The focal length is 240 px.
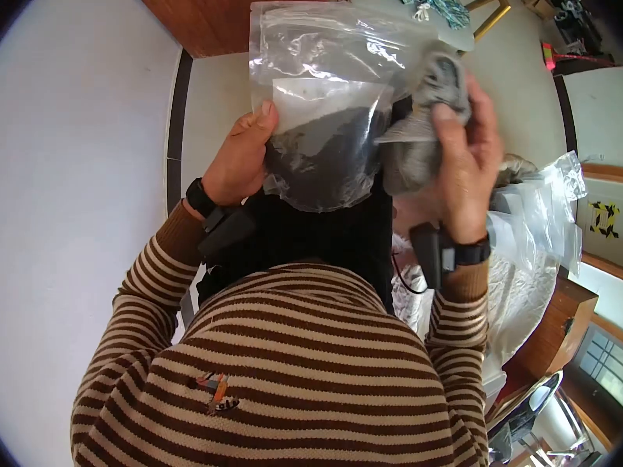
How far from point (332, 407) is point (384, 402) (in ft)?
0.15

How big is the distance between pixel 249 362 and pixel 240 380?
1.7 centimetres

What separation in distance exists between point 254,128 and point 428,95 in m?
0.17

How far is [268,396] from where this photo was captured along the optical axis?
14.2 cm

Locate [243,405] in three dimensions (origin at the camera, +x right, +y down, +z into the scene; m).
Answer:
(-0.046, 0.117, 0.127)

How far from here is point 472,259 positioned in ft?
0.69

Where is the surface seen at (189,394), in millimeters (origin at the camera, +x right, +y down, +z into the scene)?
(-88, 116, 127)

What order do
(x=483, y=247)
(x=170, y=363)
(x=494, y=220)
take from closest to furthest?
(x=170, y=363) → (x=483, y=247) → (x=494, y=220)

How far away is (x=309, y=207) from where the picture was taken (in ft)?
1.01

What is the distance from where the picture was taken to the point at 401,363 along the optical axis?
0.19 m

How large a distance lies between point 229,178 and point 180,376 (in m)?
0.19

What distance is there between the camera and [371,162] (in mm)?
281

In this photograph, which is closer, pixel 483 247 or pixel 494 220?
pixel 483 247

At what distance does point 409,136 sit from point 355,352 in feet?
0.65

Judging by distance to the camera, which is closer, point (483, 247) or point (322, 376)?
point (322, 376)

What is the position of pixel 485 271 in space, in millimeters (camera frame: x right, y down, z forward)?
(200, 42, 220)

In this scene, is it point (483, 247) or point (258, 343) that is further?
point (483, 247)

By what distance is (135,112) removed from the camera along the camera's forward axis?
1.968 ft

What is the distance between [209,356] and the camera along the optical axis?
0.16 meters

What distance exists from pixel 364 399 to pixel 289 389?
2.51 inches

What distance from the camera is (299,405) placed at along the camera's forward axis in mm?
146

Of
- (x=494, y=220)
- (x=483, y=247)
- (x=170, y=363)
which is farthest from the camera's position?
(x=494, y=220)

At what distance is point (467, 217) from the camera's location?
19.5 centimetres
